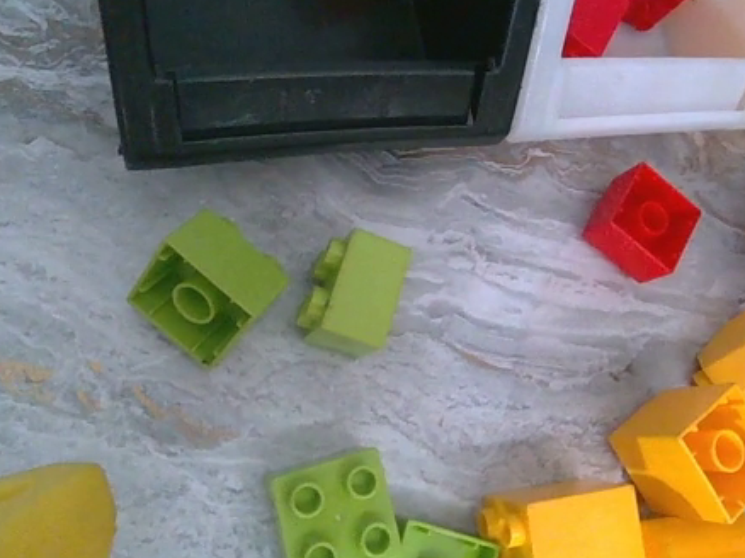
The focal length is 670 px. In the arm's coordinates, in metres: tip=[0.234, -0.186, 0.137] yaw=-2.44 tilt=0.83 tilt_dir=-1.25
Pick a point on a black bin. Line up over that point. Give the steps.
Black bin: at (223, 97)
Going straight down, the gripper lands at: (306, 485)
Gap right in the picture: about -0.033 m
Gap up in the picture: about 0.101 m
Picture right, in the arm's axes = (cos(yaw), sin(yaw)) = (cos(-2.44), sin(-2.44)) = (-0.764, -0.645)
Picture up, in the arm's axes = (-sin(yaw), cos(yaw)) = (0.645, -0.764)
Move = gap right * picture right + gap up * picture up = -0.033 * (-0.764, -0.645) + 0.101 * (0.645, -0.764) = (0.090, -0.056) m
Target = tip + move = (0.234, -0.186) + (0.090, -0.056) = (0.324, -0.242) m
Distance to move = sqrt(0.090^2 + (-0.056)^2) = 0.106 m
Lined up to begin with (within 0.02 m)? 0.106 >= 0.02, so no
